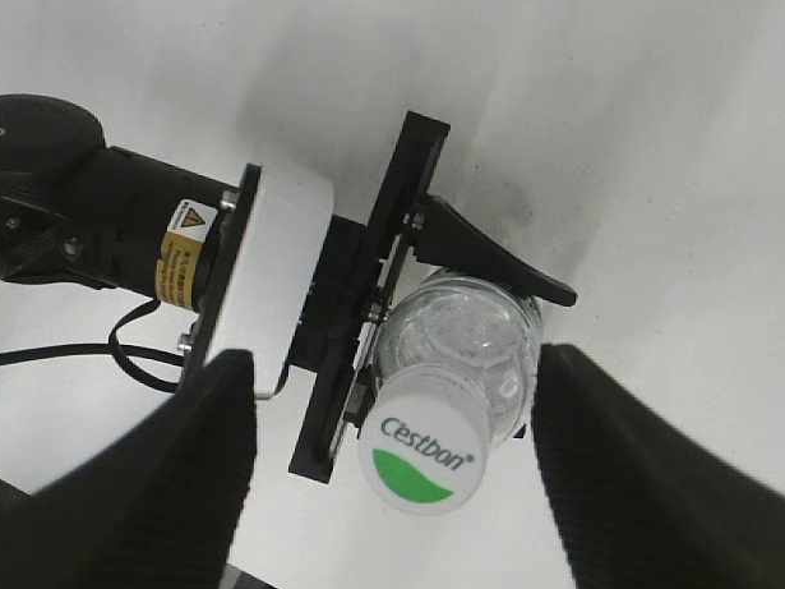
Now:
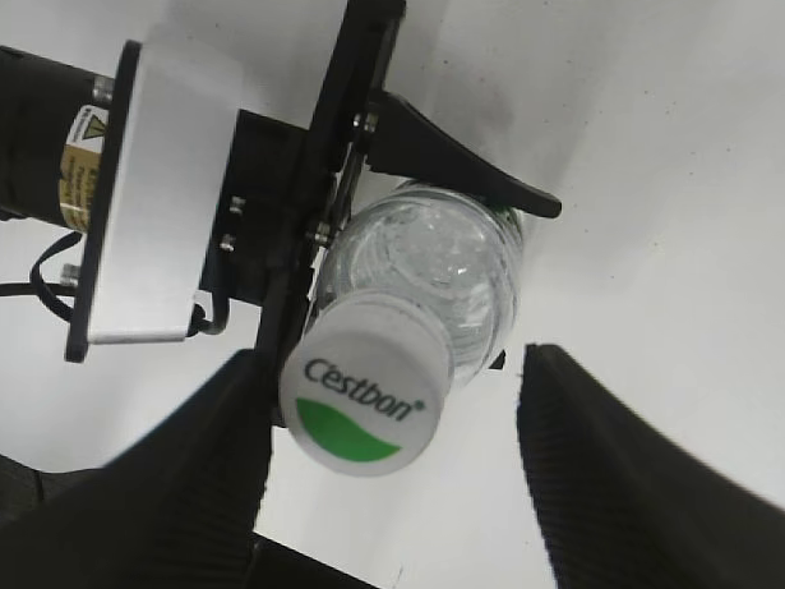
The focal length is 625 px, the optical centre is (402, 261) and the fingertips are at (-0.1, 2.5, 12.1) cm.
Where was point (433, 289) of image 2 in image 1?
[461, 358]
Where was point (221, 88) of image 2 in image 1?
[319, 204]
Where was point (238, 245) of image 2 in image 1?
[306, 321]
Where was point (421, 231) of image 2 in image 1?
[456, 313]
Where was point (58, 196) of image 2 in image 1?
[155, 272]
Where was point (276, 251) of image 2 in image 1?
[336, 326]
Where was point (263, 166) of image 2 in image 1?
[329, 255]
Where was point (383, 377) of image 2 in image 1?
[441, 434]
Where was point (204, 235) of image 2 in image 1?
[296, 315]
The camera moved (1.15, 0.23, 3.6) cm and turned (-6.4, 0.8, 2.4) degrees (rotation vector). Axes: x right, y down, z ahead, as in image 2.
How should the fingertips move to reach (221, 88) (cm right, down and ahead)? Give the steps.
Match in image 1: (319, 204)
Lens distortion: small
Without the rotation = (319, 204) rotated by (6.4, -0.8, -2.4) degrees = (305, 136)
Disparity in x = 305 − 221 = 84 px
Pixels from centre = 305 − 402 = -97 px
Depth = (focal length × move right − pixels from centre × move ahead) ÷ disparity = (625 × 1.15 − (-97) × 3.6) ÷ 84 = (718.75 − (-349.2)) ÷ 84 = 1067.95 ÷ 84 = 12.7 cm
Right of the camera = (x − centre x) × depth ÷ focal length = (221 − 402) × 12.7 ÷ 625 = -3.7 cm
Down from the camera = (y − centre y) × depth ÷ focal length = (88 − 261) × 12.7 ÷ 625 = -3.5 cm
Offset = (right, down, depth) − fingertips = (-3.7, -3.5, 12.7) − (-0.1, 2.5, 12.1) = (-3.6, -6.0, 0.6) cm
Between the fingers? no
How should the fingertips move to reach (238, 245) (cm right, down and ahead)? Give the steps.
Match in image 1: (306, 321)
Lens distortion: small
Without the rotation = (306, 321) rotated by (6.4, -0.8, -2.4) degrees = (299, 255)
Disparity in x = 299 − 238 = 61 px
Pixels from centre = 299 − 402 = -103 px
Depth = (focal length × move right − pixels from centre × move ahead) ÷ disparity = (625 × 1.15 − (-103) × 3.6) ÷ 61 = (718.75 − (-370.8)) ÷ 61 = 1089.55 ÷ 61 = 17.9 cm
Right of the camera = (x − centre x) × depth ÷ focal length = (238 − 402) × 17.9 ÷ 625 = -4.7 cm
Down from the camera = (y − centre y) × depth ÷ focal length = (245 − 261) × 17.9 ÷ 625 = -0.5 cm
Offset = (right, down, depth) − fingertips = (-4.7, -0.5, 17.9) − (-0.1, 2.5, 12.1) = (-4.6, -3.0, 5.8) cm
Between the fingers? no
